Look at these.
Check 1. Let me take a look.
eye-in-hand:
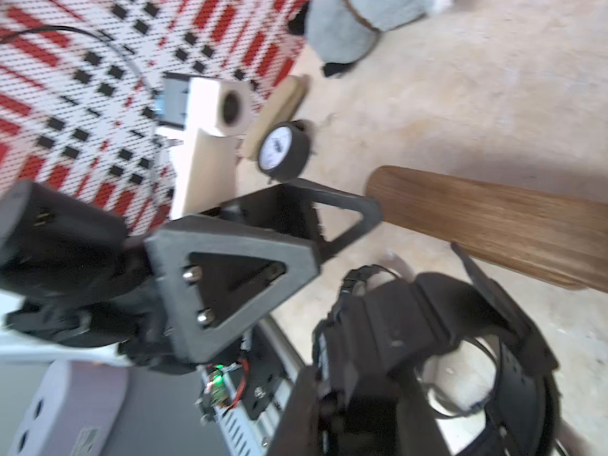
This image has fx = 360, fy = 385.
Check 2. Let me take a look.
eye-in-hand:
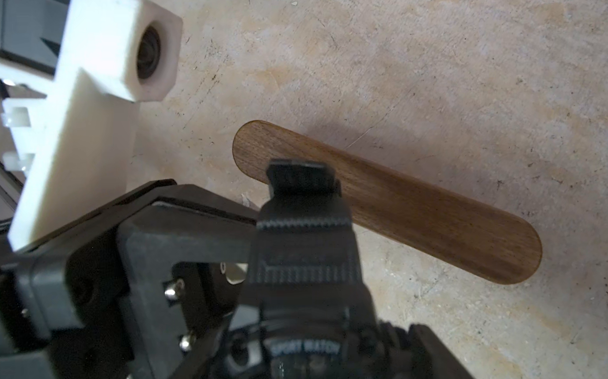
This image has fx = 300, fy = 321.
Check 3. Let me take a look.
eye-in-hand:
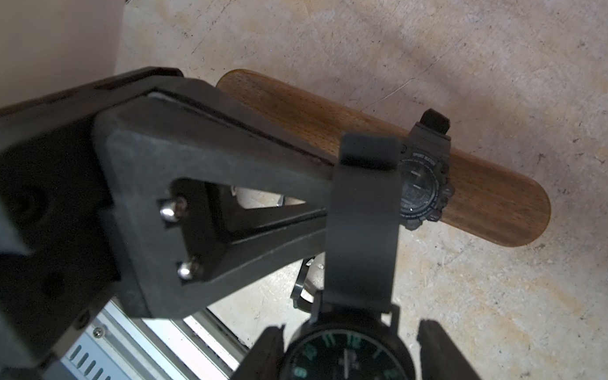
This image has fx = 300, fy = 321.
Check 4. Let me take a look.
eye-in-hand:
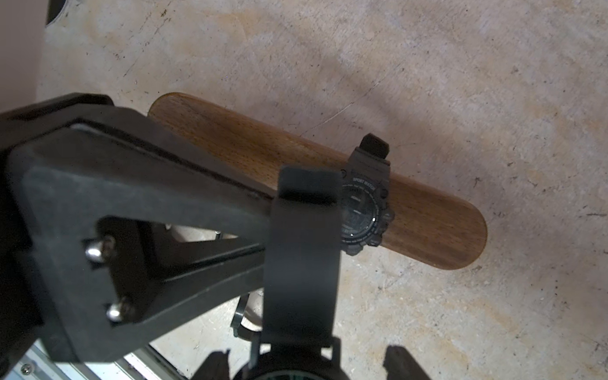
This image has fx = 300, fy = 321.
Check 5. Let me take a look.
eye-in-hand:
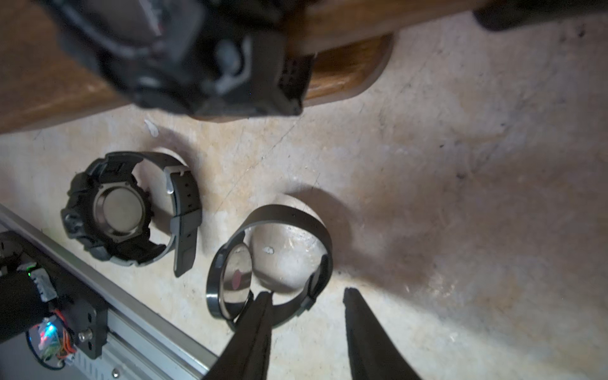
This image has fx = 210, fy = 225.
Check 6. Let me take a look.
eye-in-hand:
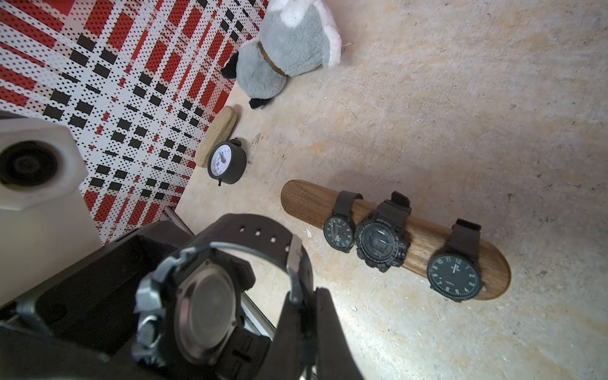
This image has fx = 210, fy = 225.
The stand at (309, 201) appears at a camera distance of 282 mm.
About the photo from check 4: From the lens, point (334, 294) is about 77 mm away.
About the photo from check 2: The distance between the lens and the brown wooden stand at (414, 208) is 226 mm.
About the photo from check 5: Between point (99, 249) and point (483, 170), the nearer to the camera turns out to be point (483, 170).
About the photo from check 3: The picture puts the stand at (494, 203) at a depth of 186 mm.
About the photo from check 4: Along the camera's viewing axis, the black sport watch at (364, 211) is 190 mm out.
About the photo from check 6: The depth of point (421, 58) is 342 mm.
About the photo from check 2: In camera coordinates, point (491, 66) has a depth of 317 mm.
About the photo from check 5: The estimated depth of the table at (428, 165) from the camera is 105 mm.
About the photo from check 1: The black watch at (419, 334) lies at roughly 87 mm from the camera.
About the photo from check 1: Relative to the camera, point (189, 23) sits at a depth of 610 mm.
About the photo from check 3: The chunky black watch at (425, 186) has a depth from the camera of 180 mm.
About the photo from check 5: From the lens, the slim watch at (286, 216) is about 112 mm away.
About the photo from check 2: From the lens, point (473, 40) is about 326 mm away.
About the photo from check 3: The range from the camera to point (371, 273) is 84 mm.
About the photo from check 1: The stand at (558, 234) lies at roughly 211 mm from the camera.
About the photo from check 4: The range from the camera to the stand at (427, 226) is 206 mm.
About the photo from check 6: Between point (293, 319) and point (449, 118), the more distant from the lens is point (449, 118).
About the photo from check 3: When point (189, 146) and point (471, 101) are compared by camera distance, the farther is point (471, 101).
